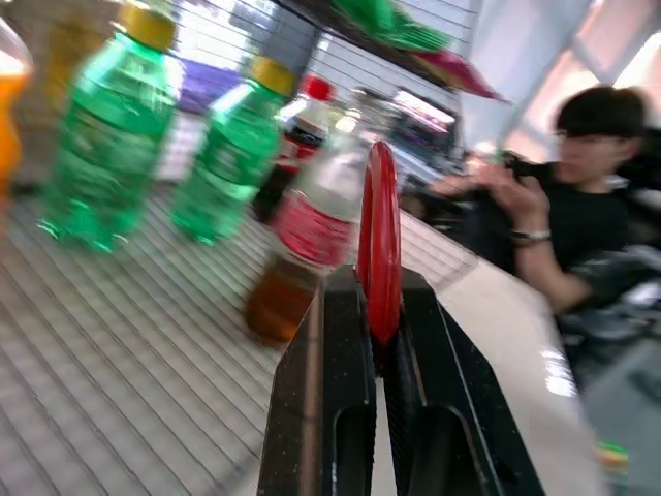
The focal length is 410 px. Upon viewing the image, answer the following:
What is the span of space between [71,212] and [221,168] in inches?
4.23

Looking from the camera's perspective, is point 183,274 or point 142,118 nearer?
point 142,118

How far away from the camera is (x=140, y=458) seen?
0.18 m

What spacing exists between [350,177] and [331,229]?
1.34 inches

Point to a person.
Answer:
(575, 221)

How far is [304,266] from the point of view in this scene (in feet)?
0.85

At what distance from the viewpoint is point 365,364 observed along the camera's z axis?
6.2cm

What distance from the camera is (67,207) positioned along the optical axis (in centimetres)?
26.8

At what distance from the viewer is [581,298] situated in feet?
3.26

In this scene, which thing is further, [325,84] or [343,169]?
[325,84]

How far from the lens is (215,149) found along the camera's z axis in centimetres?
31.6

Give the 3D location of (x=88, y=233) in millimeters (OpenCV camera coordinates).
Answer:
(-166, -10, 278)

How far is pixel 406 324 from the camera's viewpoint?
69 millimetres

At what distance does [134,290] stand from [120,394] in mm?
83

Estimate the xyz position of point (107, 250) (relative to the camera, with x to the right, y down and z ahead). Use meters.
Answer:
(-0.158, 0.002, 0.289)

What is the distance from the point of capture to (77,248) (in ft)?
0.90

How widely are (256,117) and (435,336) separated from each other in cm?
28.2

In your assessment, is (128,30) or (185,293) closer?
(128,30)
